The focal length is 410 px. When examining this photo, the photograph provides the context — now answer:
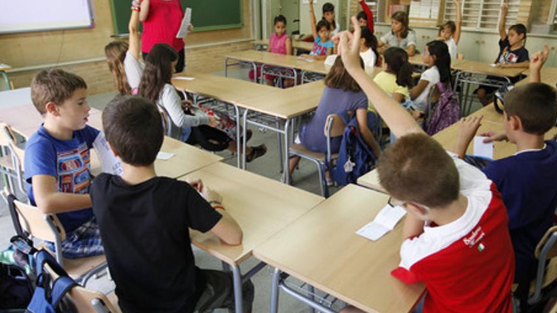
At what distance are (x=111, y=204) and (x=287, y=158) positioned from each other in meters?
1.87

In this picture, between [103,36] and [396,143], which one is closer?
[396,143]

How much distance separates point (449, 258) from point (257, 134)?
12.5 feet

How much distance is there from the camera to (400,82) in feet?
10.9

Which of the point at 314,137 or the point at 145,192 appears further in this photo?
the point at 314,137

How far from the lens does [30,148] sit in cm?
171

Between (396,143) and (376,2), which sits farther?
(376,2)

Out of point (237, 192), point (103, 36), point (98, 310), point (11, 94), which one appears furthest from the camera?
point (103, 36)

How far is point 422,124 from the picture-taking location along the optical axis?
12.4 feet

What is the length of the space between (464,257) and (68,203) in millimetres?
1441

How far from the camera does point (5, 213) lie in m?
3.13

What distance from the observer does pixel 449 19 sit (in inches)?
269

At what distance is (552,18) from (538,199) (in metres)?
5.86

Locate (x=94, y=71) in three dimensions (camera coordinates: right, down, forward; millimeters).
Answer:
(-2859, -1320, 6535)

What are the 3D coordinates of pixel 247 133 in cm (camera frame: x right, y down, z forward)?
(-27, -20, 368)

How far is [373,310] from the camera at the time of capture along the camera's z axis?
1139 millimetres

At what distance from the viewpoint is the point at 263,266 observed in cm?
156

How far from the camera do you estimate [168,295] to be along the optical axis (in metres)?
1.37

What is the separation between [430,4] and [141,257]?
22.5ft

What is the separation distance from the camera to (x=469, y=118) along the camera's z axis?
6.05 ft

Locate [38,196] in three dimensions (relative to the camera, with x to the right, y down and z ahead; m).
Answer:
(-0.93, 0.16, 1.64)

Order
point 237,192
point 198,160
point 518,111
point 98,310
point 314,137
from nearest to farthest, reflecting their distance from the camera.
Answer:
point 98,310 < point 518,111 < point 237,192 < point 198,160 < point 314,137

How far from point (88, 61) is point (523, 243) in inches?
255
